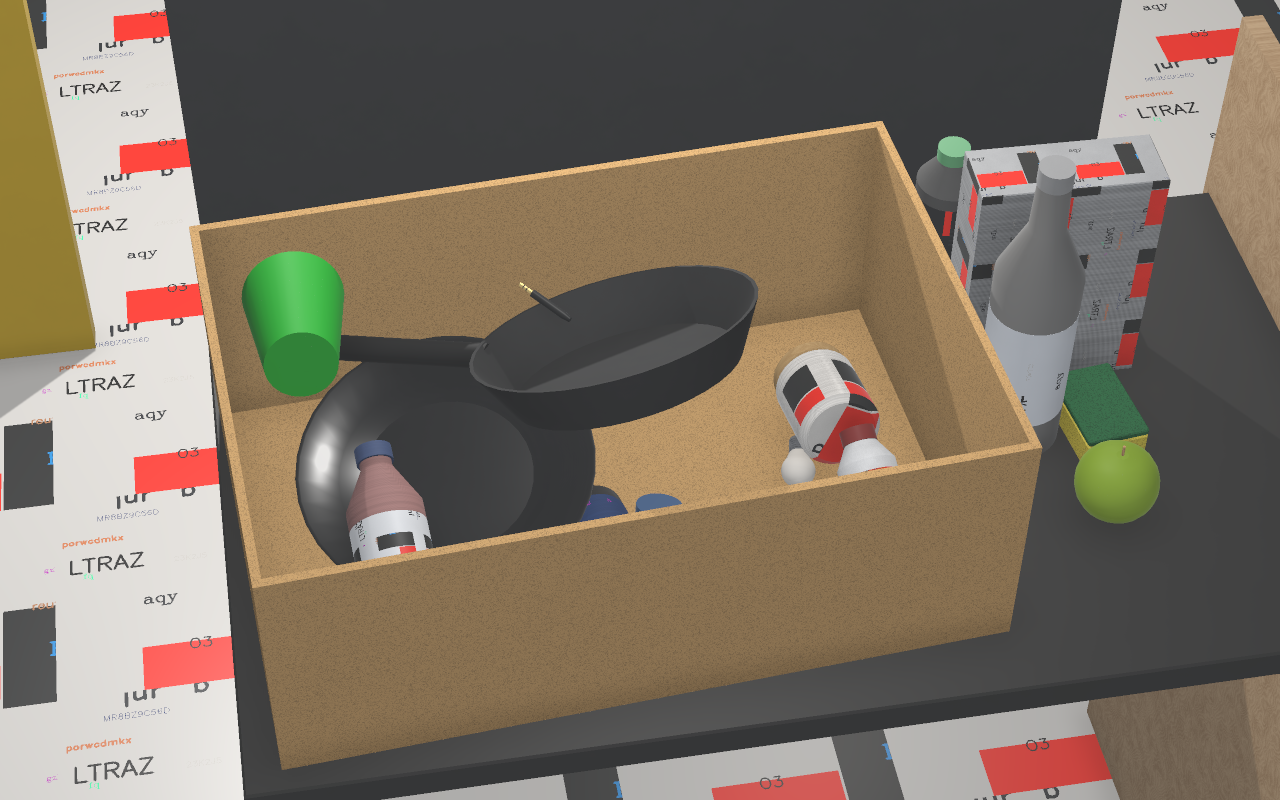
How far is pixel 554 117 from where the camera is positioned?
8.648ft

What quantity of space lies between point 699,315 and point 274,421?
406 millimetres

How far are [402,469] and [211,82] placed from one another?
0.661m

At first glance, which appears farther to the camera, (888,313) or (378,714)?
(888,313)

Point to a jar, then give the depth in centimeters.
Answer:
(822, 398), 208.7 centimeters

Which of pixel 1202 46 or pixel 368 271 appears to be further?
pixel 1202 46

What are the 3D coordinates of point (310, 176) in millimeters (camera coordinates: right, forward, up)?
(-351, 2635, 238)

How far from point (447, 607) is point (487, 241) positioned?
0.407 m

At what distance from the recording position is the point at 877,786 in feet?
9.689

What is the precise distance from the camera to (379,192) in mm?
2667

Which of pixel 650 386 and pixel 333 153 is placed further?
pixel 333 153

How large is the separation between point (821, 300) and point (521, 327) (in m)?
0.342

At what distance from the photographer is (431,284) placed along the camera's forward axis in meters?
2.145

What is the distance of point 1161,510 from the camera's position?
6.978 ft

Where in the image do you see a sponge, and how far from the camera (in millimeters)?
(1099, 410), 2161 millimeters

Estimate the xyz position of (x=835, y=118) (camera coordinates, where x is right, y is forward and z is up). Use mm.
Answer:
(214, 2706, 308)

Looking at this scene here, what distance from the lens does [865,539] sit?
6.241 ft

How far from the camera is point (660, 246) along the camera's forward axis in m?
2.178

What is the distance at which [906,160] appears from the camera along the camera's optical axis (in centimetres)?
276.8
